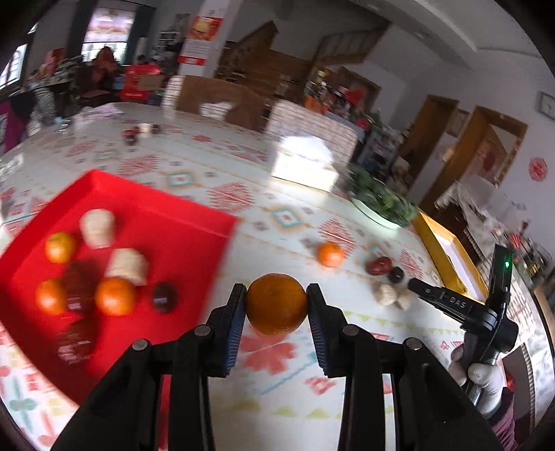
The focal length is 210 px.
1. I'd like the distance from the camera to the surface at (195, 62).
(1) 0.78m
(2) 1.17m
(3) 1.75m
(3)
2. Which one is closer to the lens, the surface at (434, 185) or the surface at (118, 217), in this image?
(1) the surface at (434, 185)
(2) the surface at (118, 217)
(2)
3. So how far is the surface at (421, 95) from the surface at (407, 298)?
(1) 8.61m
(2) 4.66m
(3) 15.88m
(2)
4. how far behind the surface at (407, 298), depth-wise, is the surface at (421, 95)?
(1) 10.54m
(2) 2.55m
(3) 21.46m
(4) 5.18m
(2)
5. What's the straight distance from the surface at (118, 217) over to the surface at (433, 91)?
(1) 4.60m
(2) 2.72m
(1)
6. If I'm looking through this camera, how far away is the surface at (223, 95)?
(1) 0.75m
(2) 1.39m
(1)
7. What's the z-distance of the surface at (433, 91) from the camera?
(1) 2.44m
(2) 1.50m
(1)
